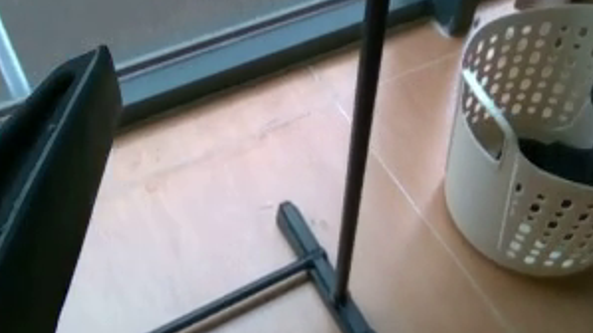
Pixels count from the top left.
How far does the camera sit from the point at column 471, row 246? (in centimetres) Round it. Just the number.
116

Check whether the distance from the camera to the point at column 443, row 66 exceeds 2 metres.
nope

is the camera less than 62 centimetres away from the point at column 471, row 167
nope

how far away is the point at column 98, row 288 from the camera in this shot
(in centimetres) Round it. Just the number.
110

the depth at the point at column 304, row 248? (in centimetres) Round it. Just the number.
112

